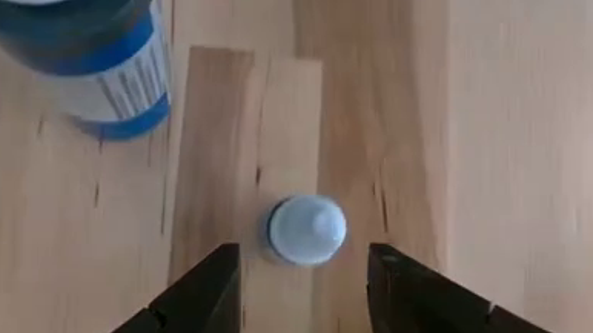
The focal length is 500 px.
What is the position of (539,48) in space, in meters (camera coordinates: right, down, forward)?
(0.086, -0.042, 0.183)

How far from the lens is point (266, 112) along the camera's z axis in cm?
15.9

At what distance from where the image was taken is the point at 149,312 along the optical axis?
71 millimetres

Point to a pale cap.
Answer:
(308, 229)

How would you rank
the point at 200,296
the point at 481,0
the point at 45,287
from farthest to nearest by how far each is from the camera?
the point at 481,0, the point at 45,287, the point at 200,296

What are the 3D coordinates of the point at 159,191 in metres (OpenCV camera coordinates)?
(-0.042, 0.007, 0.148)

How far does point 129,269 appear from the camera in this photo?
143mm

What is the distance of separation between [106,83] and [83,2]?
0.102 feet

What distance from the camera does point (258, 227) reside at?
0.152m

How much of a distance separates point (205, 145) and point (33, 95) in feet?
0.178

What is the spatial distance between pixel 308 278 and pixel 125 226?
0.058m

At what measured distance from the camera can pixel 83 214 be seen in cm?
14.3

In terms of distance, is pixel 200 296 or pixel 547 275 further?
pixel 547 275

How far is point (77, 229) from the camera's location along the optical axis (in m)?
0.142

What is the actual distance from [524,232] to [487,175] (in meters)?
0.022

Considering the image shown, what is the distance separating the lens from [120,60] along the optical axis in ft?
0.317

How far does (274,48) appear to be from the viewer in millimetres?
163

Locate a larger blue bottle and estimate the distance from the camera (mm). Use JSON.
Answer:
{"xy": [56, 8], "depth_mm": 74}

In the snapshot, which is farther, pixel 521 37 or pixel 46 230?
pixel 521 37
